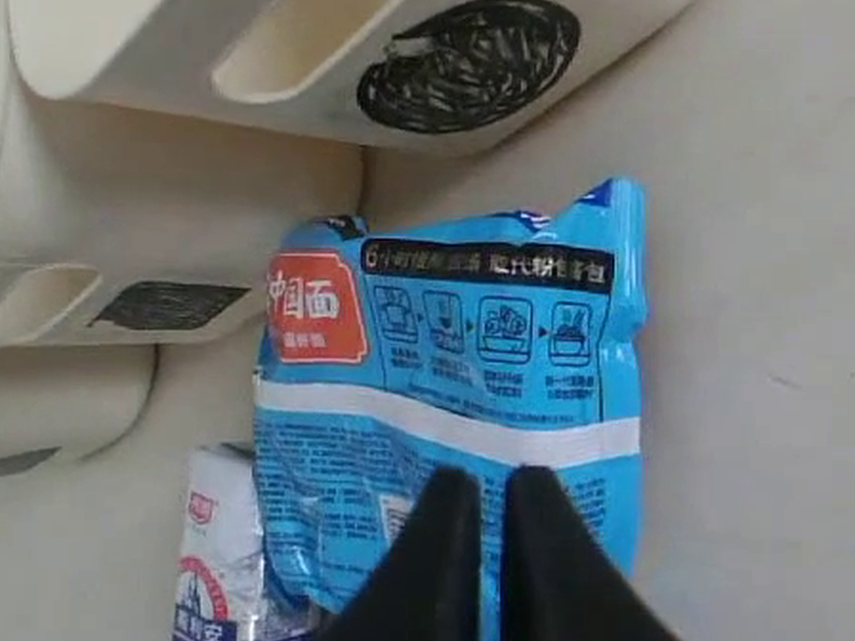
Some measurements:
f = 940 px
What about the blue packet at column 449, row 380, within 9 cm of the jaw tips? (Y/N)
N
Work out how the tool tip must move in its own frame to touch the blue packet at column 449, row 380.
left by 1.0 cm, down by 4.8 cm, forward by 14.0 cm
